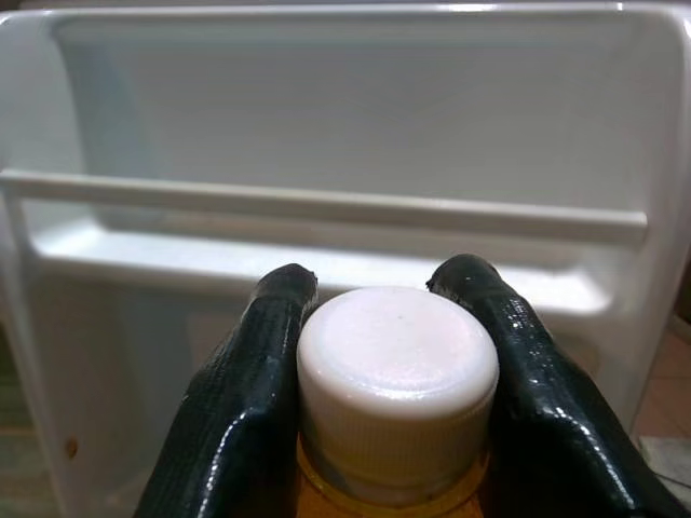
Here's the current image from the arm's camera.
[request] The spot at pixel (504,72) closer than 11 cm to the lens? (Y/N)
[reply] N
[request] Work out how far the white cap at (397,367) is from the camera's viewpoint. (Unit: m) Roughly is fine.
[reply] 0.06 m
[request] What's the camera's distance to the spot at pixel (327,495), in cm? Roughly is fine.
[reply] 6 cm
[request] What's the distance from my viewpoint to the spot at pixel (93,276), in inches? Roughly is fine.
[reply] 10 in
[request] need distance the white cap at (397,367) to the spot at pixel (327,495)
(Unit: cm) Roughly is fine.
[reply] 2 cm
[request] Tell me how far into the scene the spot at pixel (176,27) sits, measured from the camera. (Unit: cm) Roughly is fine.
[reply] 25 cm
